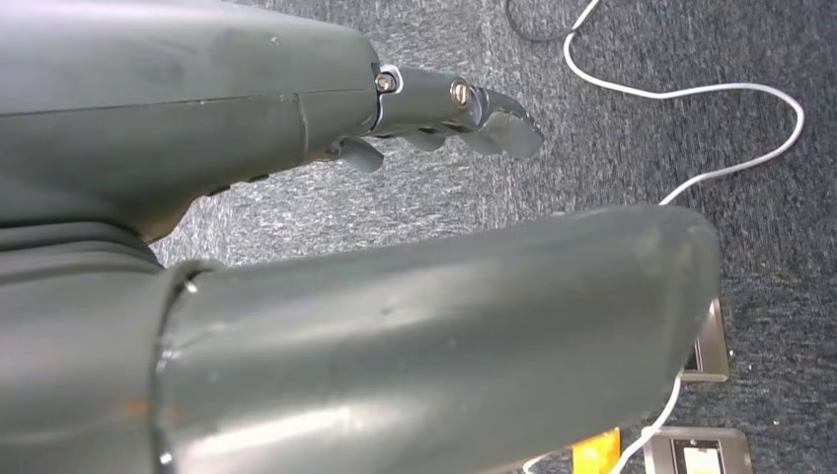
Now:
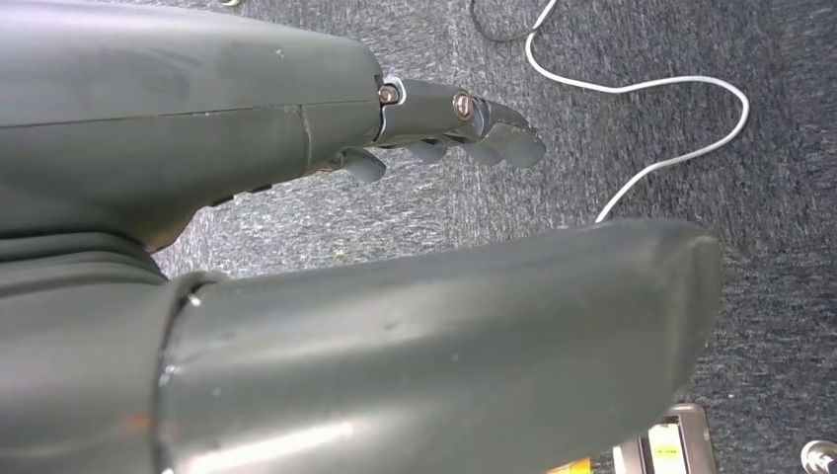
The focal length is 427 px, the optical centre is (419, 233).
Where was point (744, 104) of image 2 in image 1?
[799, 114]
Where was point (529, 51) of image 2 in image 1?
[567, 52]
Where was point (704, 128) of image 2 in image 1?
[753, 139]
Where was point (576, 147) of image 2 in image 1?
[615, 154]
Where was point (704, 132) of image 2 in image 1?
[753, 143]
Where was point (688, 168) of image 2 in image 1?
[735, 180]
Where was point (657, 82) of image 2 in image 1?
[704, 89]
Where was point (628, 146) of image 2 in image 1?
[670, 155]
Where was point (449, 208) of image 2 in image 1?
[478, 213]
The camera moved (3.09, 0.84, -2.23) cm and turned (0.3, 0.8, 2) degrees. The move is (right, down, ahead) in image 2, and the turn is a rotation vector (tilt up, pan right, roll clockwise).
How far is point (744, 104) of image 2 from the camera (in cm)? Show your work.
Match in image 1: (799, 114)
Lens distortion: small
With the camera's turn undone = (799, 114) rotated by (-0.3, -0.8, -2) degrees = (784, 105)
Disparity in x = 784 - 744 = 40 px
Pixels from centre = 784 - 419 = 365 px
Depth = (focal length * move right - pixels from centre * move ahead) / disparity = (427 * 3.09 - 365 * (-2.23)) / 40 = (1319.43 - (-813.95)) / 40 = 2133.38 / 40 = 53.3 cm
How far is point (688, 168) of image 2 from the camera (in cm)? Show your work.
Match in image 1: (735, 180)
Lens distortion: small
With the camera's turn undone = (735, 180) rotated by (-0.3, -0.8, -2) degrees = (724, 172)
Disparity in x = 724 - 688 = 36 px
Pixels from centre = 724 - 419 = 305 px
Depth = (focal length * move right - pixels from centre * move ahead) / disparity = (427 * 3.09 - 305 * (-2.23)) / 36 = (1319.43 - (-680.15)) / 36 = 1999.58 / 36 = 55.5 cm
